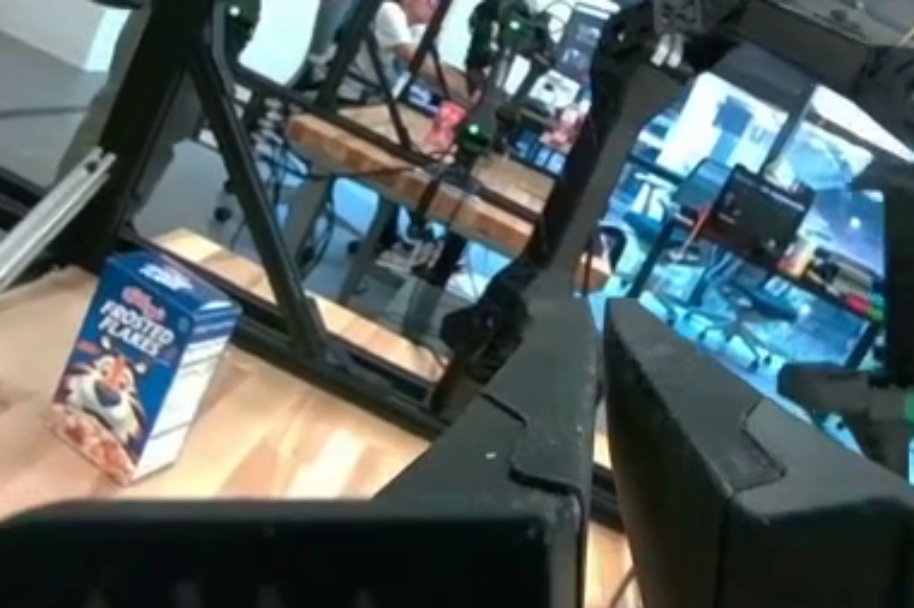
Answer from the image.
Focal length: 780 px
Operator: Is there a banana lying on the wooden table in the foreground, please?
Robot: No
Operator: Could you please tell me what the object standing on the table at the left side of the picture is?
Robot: A cereal box
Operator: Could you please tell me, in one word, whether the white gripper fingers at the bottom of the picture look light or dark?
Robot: Dark
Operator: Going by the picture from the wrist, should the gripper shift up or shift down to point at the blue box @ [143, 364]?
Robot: Down
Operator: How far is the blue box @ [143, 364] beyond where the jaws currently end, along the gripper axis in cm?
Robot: 30.3 centimeters
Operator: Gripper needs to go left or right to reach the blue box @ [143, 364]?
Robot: Left
